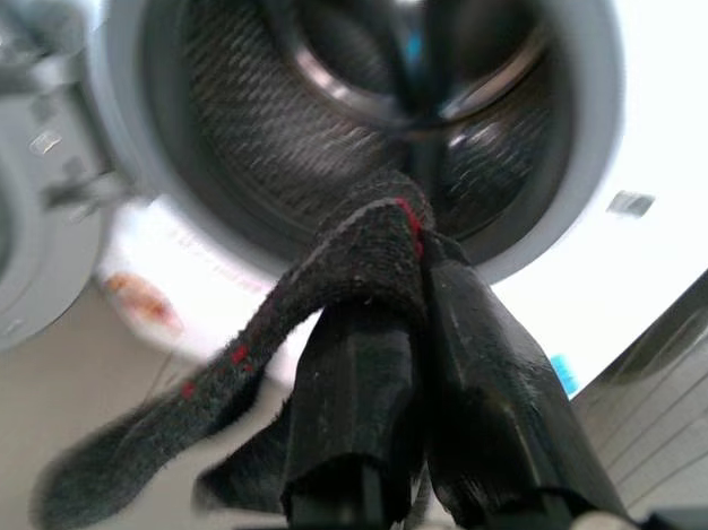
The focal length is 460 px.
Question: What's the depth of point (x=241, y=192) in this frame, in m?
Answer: ~0.493 metres

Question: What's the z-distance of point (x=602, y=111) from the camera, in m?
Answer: ~0.258 metres

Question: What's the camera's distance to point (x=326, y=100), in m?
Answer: ~0.591 metres

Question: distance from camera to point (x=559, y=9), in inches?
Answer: ~9.1 inches

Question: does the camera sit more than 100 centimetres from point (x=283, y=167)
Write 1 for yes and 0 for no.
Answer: 0

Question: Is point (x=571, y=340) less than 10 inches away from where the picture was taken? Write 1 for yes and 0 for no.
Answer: 0

